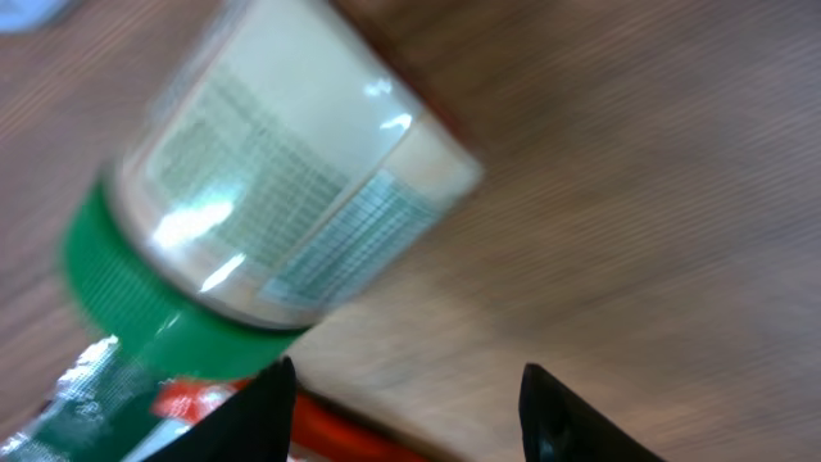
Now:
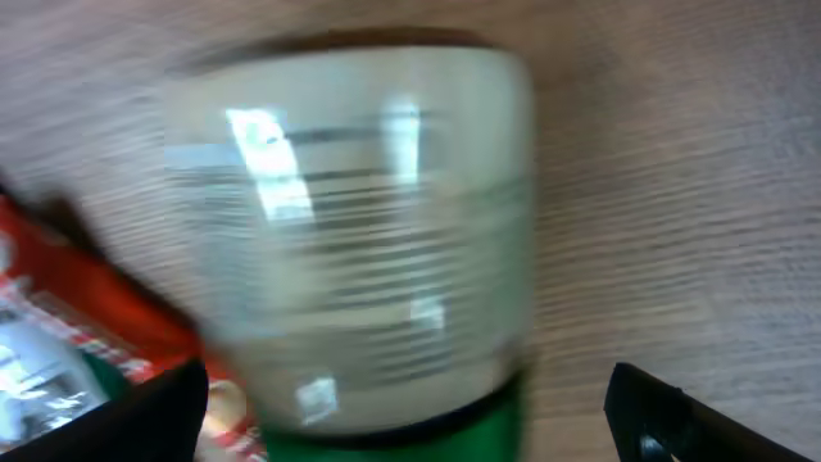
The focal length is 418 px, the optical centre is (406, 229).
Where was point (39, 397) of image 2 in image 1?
out of view
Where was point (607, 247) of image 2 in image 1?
[779, 290]
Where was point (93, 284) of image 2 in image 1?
[300, 417]
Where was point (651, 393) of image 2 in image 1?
on the gripper
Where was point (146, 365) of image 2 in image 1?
out of view
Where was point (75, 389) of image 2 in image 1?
out of view
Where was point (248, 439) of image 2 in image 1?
out of view
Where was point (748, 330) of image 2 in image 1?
out of view
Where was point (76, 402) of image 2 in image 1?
out of view
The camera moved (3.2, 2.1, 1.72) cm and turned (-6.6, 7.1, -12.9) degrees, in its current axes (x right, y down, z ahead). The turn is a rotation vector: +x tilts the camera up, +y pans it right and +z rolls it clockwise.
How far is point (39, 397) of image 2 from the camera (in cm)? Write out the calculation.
In image 1: out of view, so can't triangulate
Depth by eye: about 14.3 cm
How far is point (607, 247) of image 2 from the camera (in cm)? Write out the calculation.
In image 1: (779, 290)
Lens distortion: small
Corrected for the turn = (779, 290) rotated by (6.6, -7.1, 12.9) degrees = (675, 306)
Shift in x = 675 - 607 = 68 px
Pixels from centre = 675 - 406 = 269 px
Depth = (focal length * move right - pixels from centre * move ahead) / shift = (418 * 3.2 - 269 * 1.72) / 68 = (1337.6 - 462.68) / 68 = 874.92 / 68 = 12.9 cm
